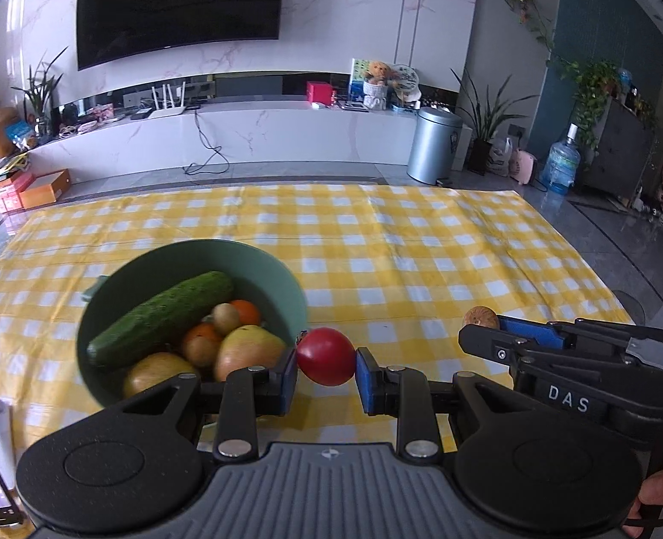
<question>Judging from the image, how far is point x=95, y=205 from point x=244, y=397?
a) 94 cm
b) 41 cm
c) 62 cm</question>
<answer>c</answer>
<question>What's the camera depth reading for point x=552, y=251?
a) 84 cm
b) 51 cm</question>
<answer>b</answer>
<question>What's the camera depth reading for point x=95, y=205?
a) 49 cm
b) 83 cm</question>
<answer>a</answer>
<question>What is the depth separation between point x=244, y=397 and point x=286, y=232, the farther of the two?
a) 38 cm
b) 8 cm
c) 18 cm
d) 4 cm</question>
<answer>a</answer>
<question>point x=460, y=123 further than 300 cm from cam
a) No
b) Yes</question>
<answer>a</answer>
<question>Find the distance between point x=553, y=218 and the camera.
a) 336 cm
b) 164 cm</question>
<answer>b</answer>
